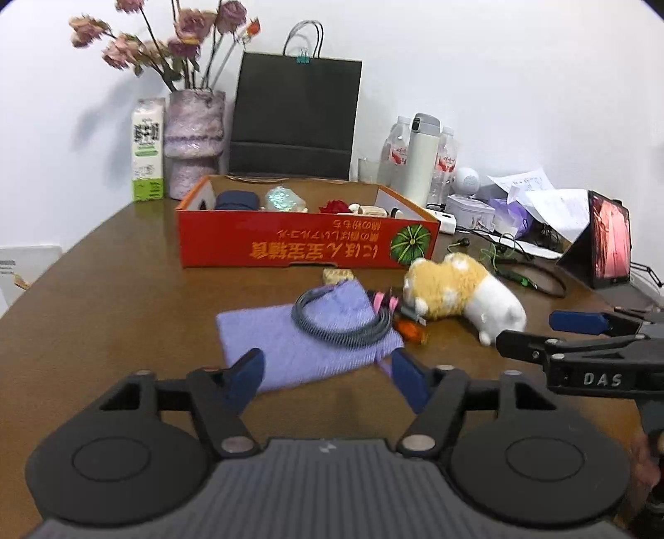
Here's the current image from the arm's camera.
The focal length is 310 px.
The camera is separated from the surface at (291, 91) by 53.9 cm.
Of the surface at (532, 127) and the surface at (368, 375), the one farther from the camera is the surface at (532, 127).
The estimated depth of the surface at (490, 220) from the camera is 62.1 cm.
Seen from the camera, the surface at (429, 185) lies at a depth of 63.8 cm.
Relative to the camera, the surface at (78, 254) sits at a depth of 34.0 cm.
Measured from the camera, the surface at (496, 219) is 64.9 cm away.
